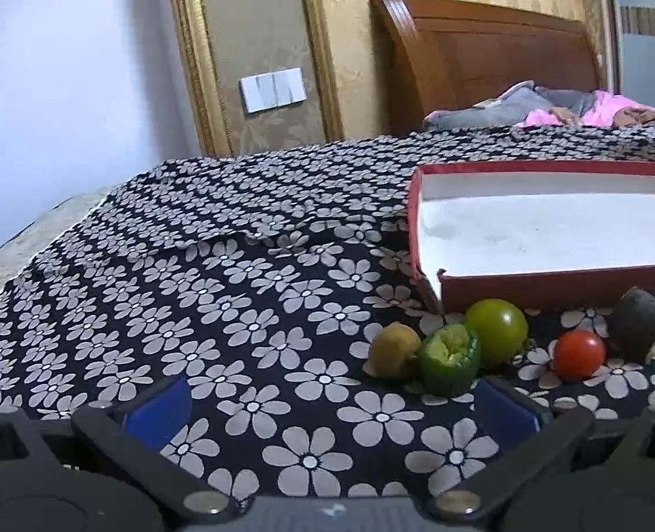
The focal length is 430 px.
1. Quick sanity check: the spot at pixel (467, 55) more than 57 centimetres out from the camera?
Yes
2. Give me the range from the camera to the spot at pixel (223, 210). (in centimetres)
49.1 centimetres
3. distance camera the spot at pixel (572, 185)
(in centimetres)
36.5 centimetres
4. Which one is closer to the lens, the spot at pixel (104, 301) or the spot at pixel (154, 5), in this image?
The spot at pixel (104, 301)
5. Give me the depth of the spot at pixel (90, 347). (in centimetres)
27.1 centimetres
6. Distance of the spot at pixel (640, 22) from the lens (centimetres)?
229.8 centimetres
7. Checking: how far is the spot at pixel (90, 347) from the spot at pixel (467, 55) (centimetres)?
146.7 centimetres
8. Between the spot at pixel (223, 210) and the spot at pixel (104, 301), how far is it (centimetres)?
19.8 centimetres
